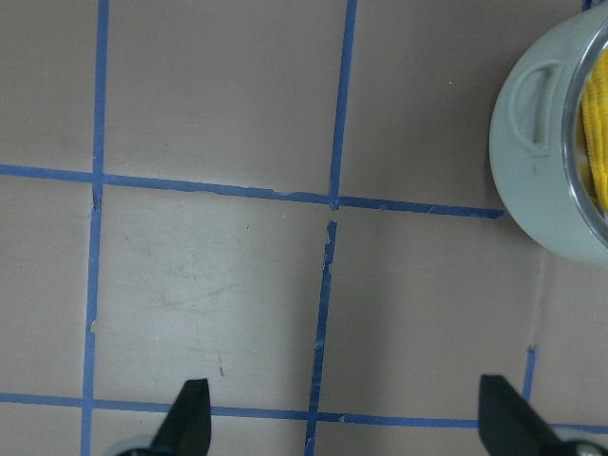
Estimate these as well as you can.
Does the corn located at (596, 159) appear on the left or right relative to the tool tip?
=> Confirmed: right.
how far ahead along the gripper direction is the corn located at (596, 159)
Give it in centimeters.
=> Roughly 25.0cm ahead of the tips.
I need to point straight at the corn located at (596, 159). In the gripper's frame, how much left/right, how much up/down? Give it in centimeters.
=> Go 24.7cm right and 9.4cm up.
